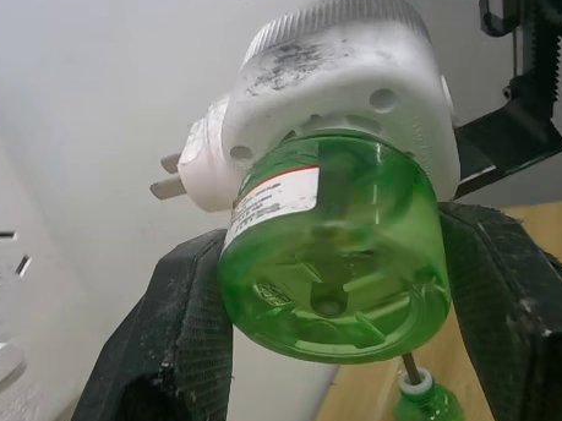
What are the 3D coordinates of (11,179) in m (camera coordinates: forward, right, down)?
(0.192, -0.106, -0.012)

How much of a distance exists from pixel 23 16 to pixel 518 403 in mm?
250

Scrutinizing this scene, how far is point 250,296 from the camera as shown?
0.289 ft

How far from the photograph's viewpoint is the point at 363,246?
0.078 meters

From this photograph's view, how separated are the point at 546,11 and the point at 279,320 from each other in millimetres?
113

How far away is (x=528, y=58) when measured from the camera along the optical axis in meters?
0.141

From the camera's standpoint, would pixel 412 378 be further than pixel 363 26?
Yes

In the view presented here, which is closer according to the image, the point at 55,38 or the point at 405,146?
the point at 405,146

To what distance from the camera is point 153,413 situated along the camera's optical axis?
6.4 centimetres

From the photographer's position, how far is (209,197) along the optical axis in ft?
0.413

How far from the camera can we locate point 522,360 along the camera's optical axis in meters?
0.064

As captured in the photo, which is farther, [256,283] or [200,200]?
[200,200]

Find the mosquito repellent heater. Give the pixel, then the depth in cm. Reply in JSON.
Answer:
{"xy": [333, 82], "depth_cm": 9.7}

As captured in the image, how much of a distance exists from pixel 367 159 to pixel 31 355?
0.561 ft

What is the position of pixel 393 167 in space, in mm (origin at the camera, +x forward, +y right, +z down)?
(90, 21, -8)

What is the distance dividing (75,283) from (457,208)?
6.87 inches

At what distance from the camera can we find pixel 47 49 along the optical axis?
0.766ft

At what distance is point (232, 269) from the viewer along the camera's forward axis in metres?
0.085
